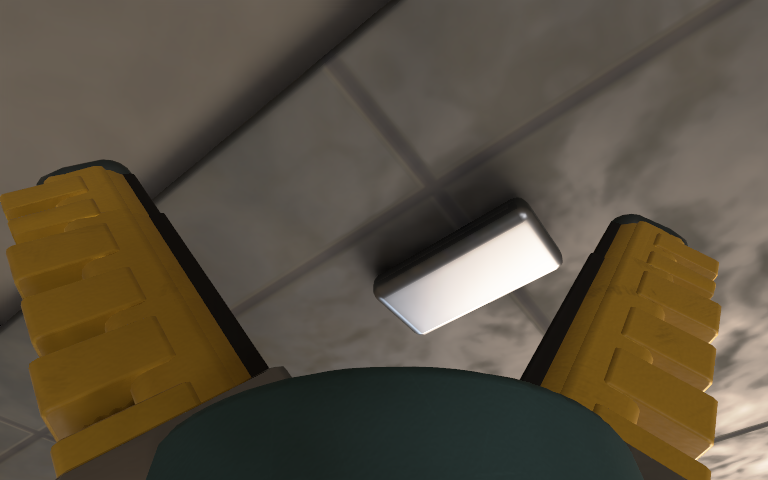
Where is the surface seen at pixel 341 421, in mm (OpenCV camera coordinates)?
(-4, 17, 42)

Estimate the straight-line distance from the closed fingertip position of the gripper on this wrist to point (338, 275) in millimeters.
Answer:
97

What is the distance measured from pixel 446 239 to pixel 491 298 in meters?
0.036

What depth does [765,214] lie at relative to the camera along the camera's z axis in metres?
0.197

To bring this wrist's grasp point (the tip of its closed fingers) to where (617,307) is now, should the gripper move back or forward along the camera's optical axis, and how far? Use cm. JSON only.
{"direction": "back", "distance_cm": 3.4}

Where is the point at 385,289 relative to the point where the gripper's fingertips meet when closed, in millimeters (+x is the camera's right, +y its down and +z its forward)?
(2, 22, 83)

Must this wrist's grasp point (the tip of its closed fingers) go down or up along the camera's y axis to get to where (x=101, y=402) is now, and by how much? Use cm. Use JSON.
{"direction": "down", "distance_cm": 2.2}

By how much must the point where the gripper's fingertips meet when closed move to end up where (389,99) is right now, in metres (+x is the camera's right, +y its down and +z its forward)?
(0.003, -0.049, 0.042)

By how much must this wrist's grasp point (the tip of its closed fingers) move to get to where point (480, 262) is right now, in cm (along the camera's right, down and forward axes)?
(4.2, 1.0, 7.3)

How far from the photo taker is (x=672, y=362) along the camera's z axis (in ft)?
0.248

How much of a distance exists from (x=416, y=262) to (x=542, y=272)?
0.054 m

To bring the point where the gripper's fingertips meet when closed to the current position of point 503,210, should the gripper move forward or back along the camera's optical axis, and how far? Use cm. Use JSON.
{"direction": "forward", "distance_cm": 6.4}

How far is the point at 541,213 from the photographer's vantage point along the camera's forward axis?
19.3 cm

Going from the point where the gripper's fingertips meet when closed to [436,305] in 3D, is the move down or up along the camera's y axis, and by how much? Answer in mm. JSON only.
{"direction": "down", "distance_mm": 30}

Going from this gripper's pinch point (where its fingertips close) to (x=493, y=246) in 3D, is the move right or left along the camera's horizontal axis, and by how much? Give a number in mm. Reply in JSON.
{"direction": "right", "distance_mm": 46}

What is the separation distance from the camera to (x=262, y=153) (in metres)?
0.172

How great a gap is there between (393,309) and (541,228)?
0.073 meters

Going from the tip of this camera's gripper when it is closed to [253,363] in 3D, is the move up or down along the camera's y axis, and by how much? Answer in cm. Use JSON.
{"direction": "down", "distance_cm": 1.9}

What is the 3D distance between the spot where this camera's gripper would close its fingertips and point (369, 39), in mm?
71

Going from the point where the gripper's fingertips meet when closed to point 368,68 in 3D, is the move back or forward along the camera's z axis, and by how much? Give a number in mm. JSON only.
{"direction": "forward", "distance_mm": 35}
